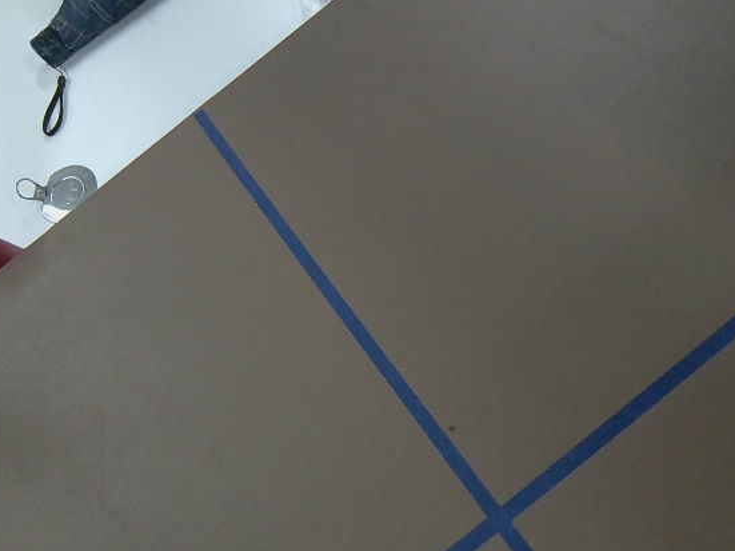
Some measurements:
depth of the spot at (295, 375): 17.4 inches
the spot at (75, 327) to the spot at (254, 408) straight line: 6.9 inches
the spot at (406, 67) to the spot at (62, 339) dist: 13.9 inches
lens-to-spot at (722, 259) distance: 15.2 inches
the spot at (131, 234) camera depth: 20.4 inches
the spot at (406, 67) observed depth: 19.4 inches
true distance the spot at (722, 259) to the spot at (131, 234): 17.4 inches
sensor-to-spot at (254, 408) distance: 17.5 inches
